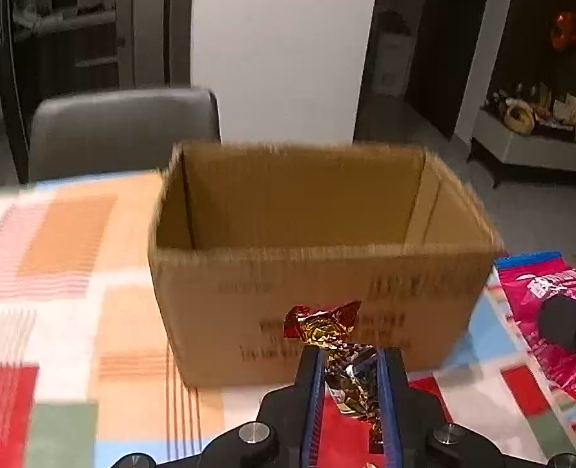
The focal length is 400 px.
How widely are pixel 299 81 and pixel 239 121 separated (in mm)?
249

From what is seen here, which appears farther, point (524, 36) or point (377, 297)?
point (524, 36)

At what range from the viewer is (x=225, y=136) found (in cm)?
139.2

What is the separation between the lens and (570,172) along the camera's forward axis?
2.222 metres

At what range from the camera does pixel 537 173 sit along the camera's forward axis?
221.6 centimetres

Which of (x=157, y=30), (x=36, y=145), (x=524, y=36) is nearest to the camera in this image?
(x=36, y=145)

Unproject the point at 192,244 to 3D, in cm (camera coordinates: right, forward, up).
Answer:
(-9.5, 38.9, -0.9)

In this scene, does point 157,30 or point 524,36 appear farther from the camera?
point 524,36

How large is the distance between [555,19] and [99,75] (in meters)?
3.395

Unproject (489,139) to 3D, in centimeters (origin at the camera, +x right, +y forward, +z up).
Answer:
(119.5, 213.6, 59.6)

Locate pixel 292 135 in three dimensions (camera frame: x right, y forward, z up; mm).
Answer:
(12, 1427, 361)

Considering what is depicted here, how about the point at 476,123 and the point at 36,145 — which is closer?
the point at 36,145

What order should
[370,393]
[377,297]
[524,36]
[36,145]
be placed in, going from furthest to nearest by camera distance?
[524,36] > [36,145] > [377,297] > [370,393]

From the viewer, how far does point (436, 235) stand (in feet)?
1.125

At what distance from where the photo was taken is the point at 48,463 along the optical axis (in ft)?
0.793

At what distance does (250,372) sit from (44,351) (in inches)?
8.55

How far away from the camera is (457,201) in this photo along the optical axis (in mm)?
303

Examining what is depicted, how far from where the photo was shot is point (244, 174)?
351 mm

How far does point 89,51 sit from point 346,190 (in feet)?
10.827

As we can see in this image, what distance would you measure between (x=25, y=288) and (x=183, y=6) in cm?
104.1

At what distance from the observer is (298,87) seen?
1314 millimetres

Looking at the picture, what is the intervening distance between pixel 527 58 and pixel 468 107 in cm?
56.0

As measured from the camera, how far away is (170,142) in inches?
25.47
